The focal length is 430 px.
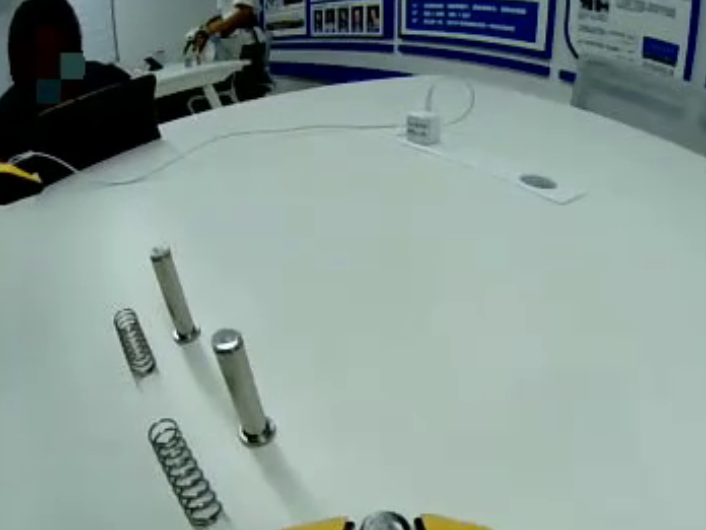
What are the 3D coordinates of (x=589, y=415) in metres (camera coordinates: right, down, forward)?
(0.114, 0.070, 0.174)

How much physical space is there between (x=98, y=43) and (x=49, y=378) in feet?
15.350

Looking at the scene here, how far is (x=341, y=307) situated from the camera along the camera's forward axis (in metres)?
0.254

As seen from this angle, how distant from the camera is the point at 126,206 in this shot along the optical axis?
423 mm

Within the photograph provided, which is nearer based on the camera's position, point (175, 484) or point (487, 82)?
point (175, 484)

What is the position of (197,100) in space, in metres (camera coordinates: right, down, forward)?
(-0.898, -0.963, 2.232)

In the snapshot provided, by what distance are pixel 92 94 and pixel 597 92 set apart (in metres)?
1.034

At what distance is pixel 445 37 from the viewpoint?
241.9 cm

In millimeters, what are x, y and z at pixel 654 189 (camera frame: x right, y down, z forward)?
(375, -108, 438)

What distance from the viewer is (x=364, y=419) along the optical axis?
0.602 feet

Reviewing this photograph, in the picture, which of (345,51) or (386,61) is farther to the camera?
(345,51)

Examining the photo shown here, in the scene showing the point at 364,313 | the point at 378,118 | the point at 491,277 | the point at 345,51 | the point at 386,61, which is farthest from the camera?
the point at 345,51

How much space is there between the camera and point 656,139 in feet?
2.336

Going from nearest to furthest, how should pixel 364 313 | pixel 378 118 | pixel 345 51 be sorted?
1. pixel 364 313
2. pixel 378 118
3. pixel 345 51

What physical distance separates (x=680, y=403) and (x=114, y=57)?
4899 millimetres

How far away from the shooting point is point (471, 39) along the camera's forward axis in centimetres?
226.7

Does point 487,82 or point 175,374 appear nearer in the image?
point 175,374

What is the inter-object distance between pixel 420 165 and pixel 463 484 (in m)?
0.373

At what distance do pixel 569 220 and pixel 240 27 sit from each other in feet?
8.188

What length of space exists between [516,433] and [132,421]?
0.609 ft

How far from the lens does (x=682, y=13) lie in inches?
48.02

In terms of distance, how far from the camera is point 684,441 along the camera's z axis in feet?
0.495

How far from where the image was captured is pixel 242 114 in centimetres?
76.2
